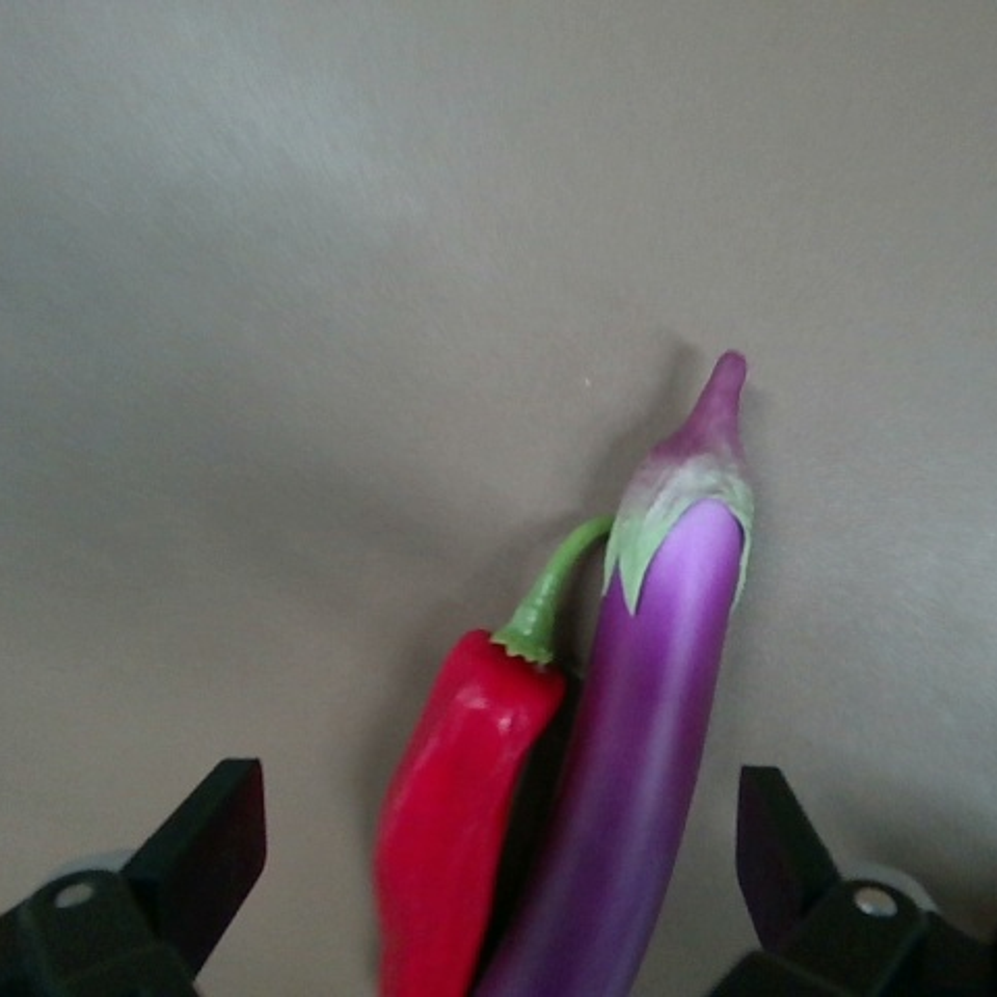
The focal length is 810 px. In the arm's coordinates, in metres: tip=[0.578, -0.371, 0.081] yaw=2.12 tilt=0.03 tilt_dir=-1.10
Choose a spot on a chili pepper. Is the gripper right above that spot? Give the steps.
Chili pepper: at (453, 802)
Where the gripper would land: (518, 735)
Gap right in the image ≈ -0.017 m
Gap up in the image ≈ -0.019 m
Image right, in the arm's axes = (cos(yaw), sin(yaw)) = (cos(2.12), sin(2.12)) = (-0.522, 0.853)
Image up, in the arm's axes = (-sin(yaw), cos(yaw)) = (-0.853, -0.522)
Move = gap right × image right + gap up × image up = -0.017 × (-0.522, 0.853) + (-0.019) × (-0.853, -0.522) = (0.025, -0.005) m
New position = tip + move = (0.578, -0.371) + (0.025, -0.005) = (0.603, -0.376) m
Length of the move = √(0.025² + (-0.005)²) = 0.025 m
Lined up (within 0.02 m)? 0.025 ≥ 0.02, so no
